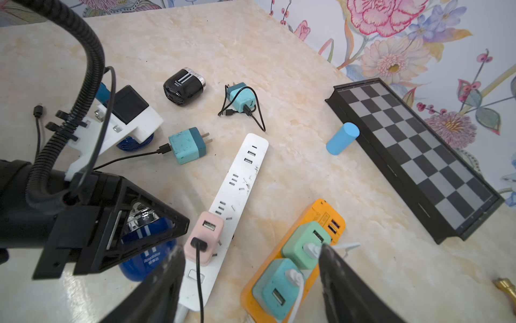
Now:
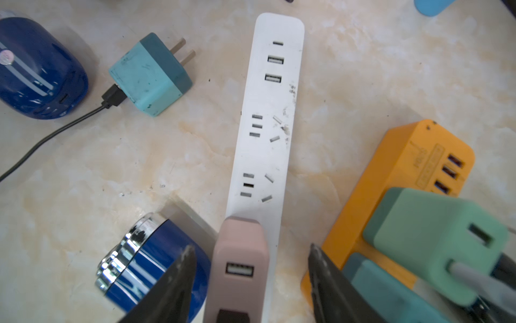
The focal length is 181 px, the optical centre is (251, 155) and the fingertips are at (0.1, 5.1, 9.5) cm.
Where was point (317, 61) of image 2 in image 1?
[274, 160]
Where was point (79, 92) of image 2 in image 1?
[145, 143]
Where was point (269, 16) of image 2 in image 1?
[253, 135]
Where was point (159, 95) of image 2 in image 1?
[189, 153]
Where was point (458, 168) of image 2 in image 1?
[337, 228]
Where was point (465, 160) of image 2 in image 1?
[340, 225]
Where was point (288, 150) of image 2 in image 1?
[247, 196]
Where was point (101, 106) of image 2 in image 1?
[155, 151]
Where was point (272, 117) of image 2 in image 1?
[243, 178]
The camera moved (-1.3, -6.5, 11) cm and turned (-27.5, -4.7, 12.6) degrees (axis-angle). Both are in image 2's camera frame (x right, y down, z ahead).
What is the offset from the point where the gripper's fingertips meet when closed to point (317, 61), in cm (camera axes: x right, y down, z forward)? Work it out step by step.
In image 1: (274, 160)
Lens distortion: small
Without the rotation = (274, 160) rotated by (27.5, 4.7, -12.6) degrees = (283, 59)
Shift in x = 283 - 317 = -34 px
Pixels from centre = 283 - 251 = 32 px
Depth = (focal length × move right - pixels from centre × move ahead) / shift = (181 × (-1.3) - 32 × 11) / (-34) = (-235.3 - 352) / (-34) = -587.3 / (-34) = 17.3 cm
Right of the camera ≈ 6.3 cm
Down from the camera ≈ -8.4 cm
From the fingertips = (right, down, depth) - fingertips = (6.3, -8.4, 17.3) - (0.1, 5.1, 9.5) = (6.2, -13.5, 7.8) cm
Would closing now pinch that exact spot? no
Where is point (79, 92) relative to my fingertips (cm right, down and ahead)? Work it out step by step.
In image 1: (145, 143)
Lens distortion: small
Without the rotation = (145, 143) rotated by (27.5, 4.7, -12.6) degrees = (142, 75)
Shift in x = 142 - 79 = 63 px
Pixels from centre = 142 - 251 = -109 px
Depth = (focal length × move right - pixels from centre × move ahead) / shift = (181 × (-1.3) - (-109) × 11) / 63 = (-235.3 - (-1199)) / 63 = 963.7 / 63 = 15.3 cm
Right of the camera ≈ -14.7 cm
Down from the camera ≈ -5.0 cm
From the fingertips = (right, down, depth) - fingertips = (-14.7, -5.0, 15.3) - (0.1, 5.1, 9.5) = (-14.8, -10.1, 5.8) cm
Would closing now pinch that exact spot? no
